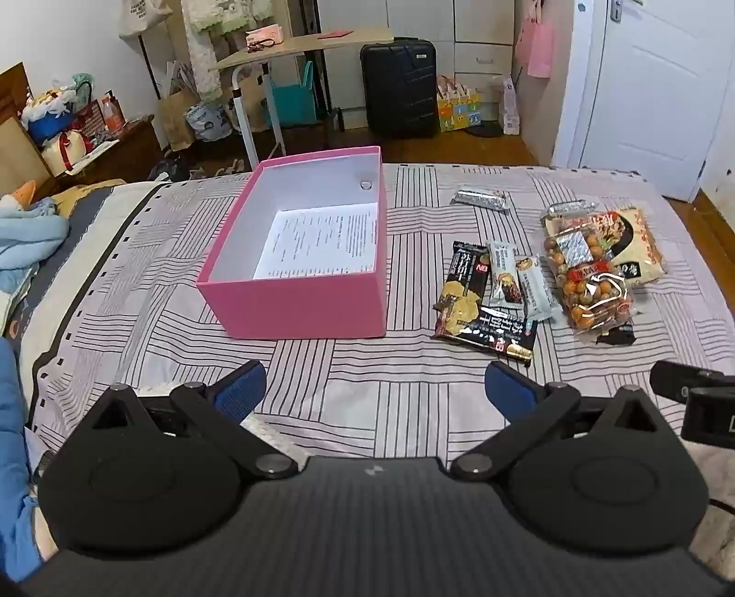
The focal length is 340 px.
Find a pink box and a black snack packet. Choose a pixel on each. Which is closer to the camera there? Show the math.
Pink box: pixel (338, 305), depth ≈ 35.8 cm
Black snack packet: pixel (468, 272), depth ≈ 44.4 cm
Depths: 35.8 < 44.4
Answer: pink box
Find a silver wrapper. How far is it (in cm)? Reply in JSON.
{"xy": [494, 199], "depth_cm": 53.4}
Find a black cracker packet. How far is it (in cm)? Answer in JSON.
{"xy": [494, 330], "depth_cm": 37.2}
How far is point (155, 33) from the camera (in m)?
1.22
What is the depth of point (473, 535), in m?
0.04
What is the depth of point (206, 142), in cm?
167.0
